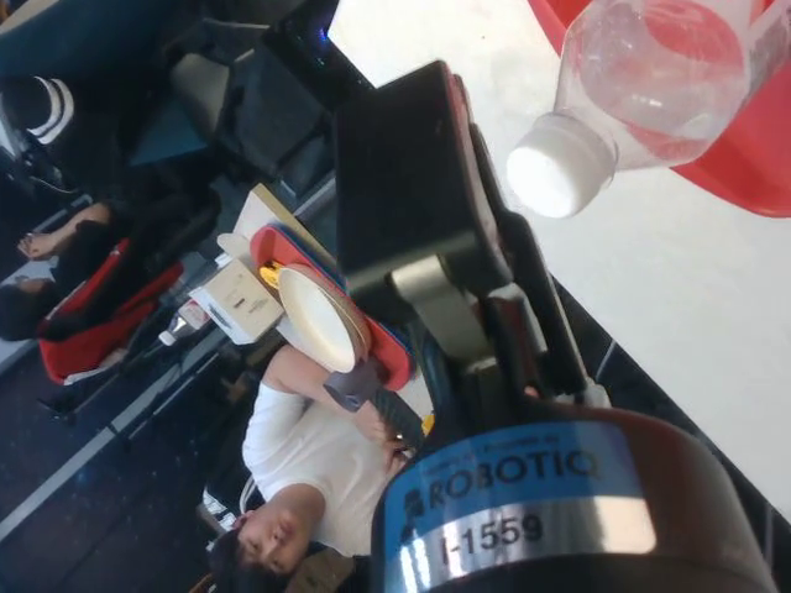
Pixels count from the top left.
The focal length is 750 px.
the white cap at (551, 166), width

3.1 centimetres

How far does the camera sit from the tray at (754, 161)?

46.7 centimetres

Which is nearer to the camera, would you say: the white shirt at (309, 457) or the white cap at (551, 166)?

the white cap

